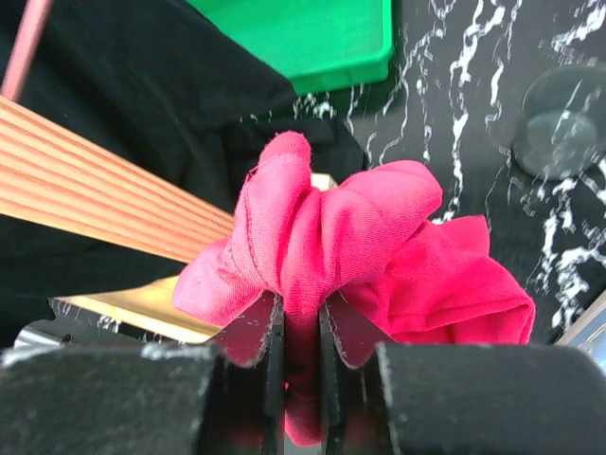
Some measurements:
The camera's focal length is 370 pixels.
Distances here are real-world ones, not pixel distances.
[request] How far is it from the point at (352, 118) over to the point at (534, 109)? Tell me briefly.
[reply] ~231 millimeters
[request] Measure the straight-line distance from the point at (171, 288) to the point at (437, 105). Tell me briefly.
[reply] ~453 millimeters
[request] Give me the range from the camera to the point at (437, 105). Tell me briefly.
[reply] I'd estimate 480 millimeters.
